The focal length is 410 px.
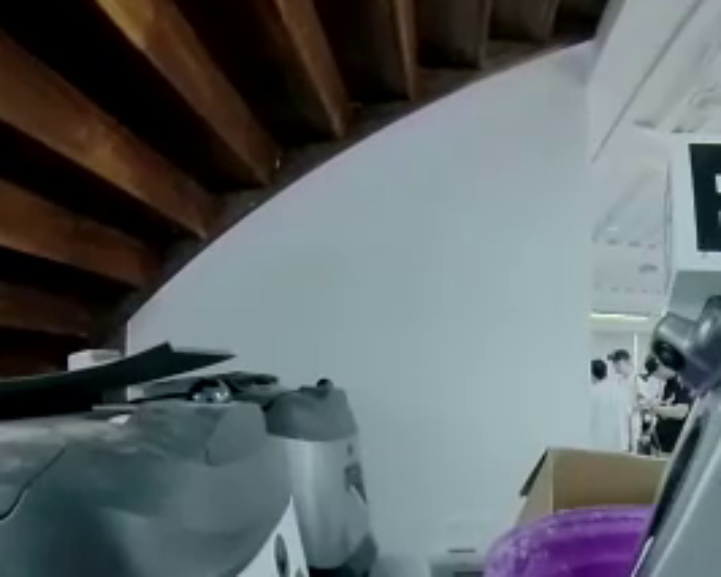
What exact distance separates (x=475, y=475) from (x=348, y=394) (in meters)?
0.516

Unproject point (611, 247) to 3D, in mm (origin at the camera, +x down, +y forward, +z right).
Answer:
(-497, 3369, 2198)

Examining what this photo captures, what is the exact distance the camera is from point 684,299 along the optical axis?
0.106m

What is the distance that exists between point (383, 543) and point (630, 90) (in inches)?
79.74

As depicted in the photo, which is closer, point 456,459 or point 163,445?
point 163,445

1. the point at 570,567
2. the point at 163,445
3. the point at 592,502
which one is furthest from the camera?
the point at 592,502

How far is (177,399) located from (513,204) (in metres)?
1.293

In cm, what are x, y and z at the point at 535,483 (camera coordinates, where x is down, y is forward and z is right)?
(45.6, 83.4, 39.1)

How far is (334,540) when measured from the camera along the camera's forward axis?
85.5cm

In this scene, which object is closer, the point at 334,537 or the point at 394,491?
the point at 334,537

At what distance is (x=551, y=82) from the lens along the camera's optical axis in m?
1.479

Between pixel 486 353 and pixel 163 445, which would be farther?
pixel 486 353

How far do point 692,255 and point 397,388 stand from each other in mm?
1310

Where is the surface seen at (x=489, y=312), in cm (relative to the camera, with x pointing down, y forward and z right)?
(7.1, 136.3, 42.2)

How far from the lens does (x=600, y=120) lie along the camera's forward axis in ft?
5.574

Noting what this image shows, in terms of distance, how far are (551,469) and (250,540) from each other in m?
0.695

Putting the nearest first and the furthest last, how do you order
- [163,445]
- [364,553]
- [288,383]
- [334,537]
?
[163,445] → [334,537] → [364,553] → [288,383]

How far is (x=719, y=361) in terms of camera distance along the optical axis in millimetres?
97

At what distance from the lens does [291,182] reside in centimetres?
151.4

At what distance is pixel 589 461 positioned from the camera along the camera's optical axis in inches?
29.89

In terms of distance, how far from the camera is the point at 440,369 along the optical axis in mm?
1350

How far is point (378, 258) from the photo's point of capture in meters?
1.445

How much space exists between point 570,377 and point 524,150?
850mm
